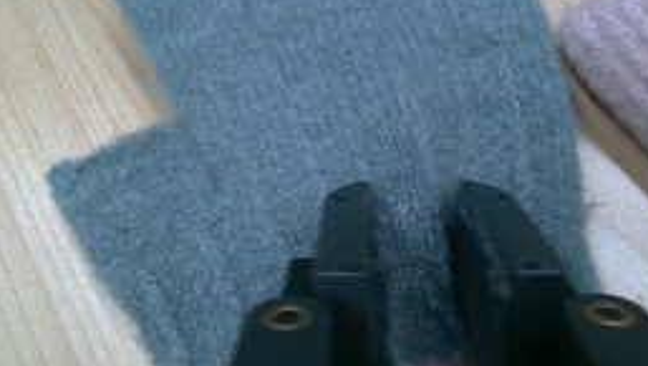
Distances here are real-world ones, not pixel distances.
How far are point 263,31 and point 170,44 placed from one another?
0.018 meters

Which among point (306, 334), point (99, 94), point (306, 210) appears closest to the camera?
point (306, 334)

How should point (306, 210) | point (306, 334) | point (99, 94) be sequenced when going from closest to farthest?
1. point (306, 334)
2. point (306, 210)
3. point (99, 94)

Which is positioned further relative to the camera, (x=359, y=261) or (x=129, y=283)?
(x=129, y=283)

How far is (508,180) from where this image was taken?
0.097 metres

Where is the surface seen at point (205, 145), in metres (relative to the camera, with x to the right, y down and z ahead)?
(-0.021, -0.007, 0.102)

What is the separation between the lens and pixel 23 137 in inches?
5.15

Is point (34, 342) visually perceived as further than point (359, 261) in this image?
Yes

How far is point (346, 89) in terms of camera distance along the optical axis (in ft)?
0.334

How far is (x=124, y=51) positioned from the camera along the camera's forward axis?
0.134 metres

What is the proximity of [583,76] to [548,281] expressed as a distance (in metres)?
0.062

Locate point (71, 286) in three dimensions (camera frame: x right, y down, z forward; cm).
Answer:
(-5.3, 2.2, 12.0)

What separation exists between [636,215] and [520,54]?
0.146 ft

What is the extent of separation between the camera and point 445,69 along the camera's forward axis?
102mm

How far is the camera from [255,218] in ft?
0.324

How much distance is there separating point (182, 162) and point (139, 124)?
31 millimetres

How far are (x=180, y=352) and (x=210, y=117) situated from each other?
0.042 meters

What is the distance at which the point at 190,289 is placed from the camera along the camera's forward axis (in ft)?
0.317

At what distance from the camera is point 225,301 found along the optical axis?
9.6 cm

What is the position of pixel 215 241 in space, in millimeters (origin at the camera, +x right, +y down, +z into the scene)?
(-19, 10, 98)

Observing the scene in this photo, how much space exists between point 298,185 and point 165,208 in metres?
0.024

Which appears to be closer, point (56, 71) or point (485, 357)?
point (485, 357)

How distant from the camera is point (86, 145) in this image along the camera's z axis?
0.129 meters
